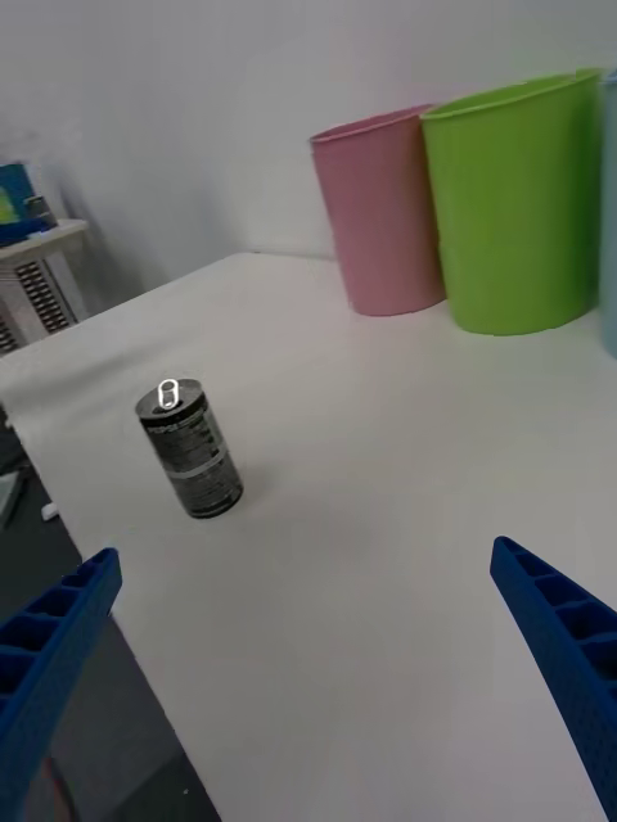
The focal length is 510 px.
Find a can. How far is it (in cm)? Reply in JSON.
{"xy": [180, 424], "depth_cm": 36.1}
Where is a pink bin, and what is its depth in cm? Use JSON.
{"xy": [375, 189], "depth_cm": 58.0}
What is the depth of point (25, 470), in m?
2.083
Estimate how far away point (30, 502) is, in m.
1.901
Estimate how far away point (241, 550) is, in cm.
36.8
